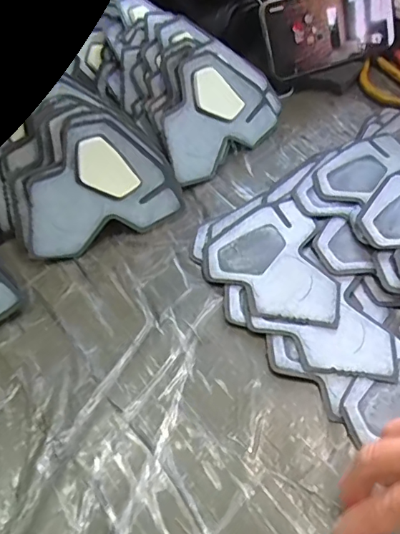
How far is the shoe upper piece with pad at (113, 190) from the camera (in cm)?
41.3
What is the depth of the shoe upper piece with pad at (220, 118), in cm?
47.4
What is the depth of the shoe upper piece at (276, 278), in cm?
40.7
